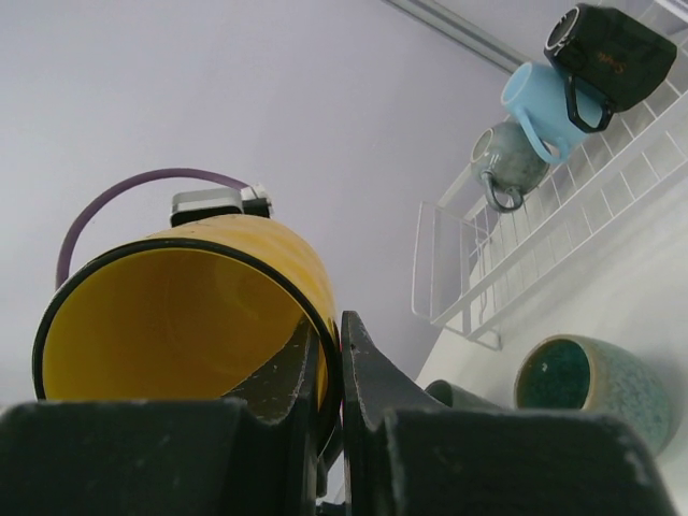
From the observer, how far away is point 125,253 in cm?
11.3

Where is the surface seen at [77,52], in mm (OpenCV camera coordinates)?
(-432, -340, 676)

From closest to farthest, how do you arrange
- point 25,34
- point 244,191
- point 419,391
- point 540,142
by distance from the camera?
1. point 419,391
2. point 244,191
3. point 540,142
4. point 25,34

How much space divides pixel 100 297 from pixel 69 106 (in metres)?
0.722

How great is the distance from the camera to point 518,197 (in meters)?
0.585

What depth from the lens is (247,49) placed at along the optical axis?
0.709m

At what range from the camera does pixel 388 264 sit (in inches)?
31.39

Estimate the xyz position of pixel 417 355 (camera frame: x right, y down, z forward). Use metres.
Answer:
(0.146, 0.186, 0.834)

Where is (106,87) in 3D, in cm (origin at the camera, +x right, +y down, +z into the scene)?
(-39.2, -28.8, 69.0)

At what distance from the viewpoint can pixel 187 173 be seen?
2.364 ft

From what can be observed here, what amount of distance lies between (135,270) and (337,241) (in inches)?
25.13

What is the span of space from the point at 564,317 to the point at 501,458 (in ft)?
1.731

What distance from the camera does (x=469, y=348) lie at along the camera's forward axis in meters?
0.657

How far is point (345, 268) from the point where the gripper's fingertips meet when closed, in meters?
0.640

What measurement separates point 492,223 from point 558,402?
1.362 feet

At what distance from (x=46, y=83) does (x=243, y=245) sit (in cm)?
77.7

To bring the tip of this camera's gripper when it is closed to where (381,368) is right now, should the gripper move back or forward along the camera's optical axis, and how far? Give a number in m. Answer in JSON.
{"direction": "back", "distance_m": 0.056}

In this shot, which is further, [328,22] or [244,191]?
[328,22]

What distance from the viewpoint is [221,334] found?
178mm

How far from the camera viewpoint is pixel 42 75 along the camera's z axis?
0.675m

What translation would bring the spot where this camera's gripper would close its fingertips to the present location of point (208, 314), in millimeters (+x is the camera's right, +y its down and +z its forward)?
(-53, 2, 27)

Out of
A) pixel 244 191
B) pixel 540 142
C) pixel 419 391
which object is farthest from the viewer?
pixel 540 142

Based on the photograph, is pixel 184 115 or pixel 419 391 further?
pixel 184 115

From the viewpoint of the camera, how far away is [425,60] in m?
0.746

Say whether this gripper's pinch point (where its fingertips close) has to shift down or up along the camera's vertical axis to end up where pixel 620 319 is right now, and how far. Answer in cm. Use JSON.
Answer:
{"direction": "down", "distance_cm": 3.9}

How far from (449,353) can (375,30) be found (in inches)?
22.44

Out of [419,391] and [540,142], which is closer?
[419,391]
